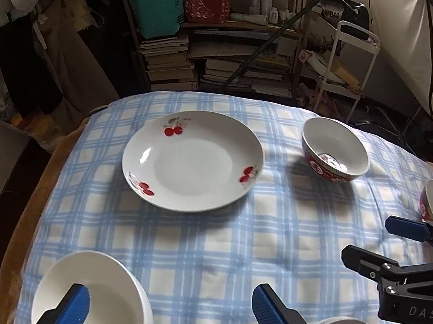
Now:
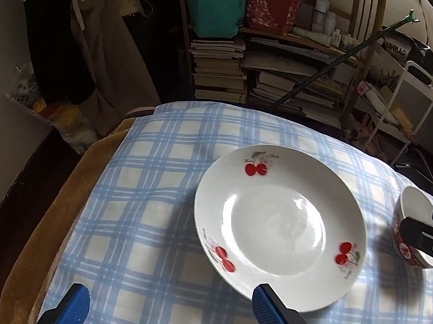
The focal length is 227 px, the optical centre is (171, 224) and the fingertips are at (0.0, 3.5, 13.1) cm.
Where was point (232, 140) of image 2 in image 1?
[158, 115]
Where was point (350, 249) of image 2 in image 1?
[252, 170]
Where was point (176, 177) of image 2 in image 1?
[117, 148]
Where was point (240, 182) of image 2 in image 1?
[161, 142]
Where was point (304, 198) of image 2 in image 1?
[214, 144]
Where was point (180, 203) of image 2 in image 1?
[119, 163]
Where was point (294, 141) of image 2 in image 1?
[209, 106]
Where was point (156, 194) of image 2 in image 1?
[103, 161]
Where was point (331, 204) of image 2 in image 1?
[236, 144]
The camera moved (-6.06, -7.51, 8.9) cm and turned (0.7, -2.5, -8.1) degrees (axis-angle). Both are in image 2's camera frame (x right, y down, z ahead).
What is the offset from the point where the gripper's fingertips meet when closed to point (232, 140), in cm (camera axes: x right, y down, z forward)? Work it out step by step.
Match in image 1: (158, 115)
Lens distortion: too large to triangulate
Estimated depth: about 27.6 cm
Right of the camera: about 8.1 cm
Down from the camera: about -11.2 cm
From the fingertips = (right, down, depth) - fingertips = (8.1, -11.2, 27.6) - (0.0, 3.5, 13.1) = (8.1, -14.7, 14.5) cm
If I closed now, would that point be between the fingertips? no
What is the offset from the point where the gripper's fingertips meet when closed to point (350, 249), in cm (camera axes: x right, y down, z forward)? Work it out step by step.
Match in image 1: (252, 170)
Lens distortion: too large to triangulate
Estimated depth: about 17.7 cm
Right of the camera: about 18.2 cm
Down from the camera: about 2.5 cm
From the fingertips = (right, down, depth) - fingertips = (18.2, 2.5, 17.7) - (0.0, 3.5, 13.1) = (18.2, -1.0, 4.6) cm
If I closed now, would that point be between the fingertips? no
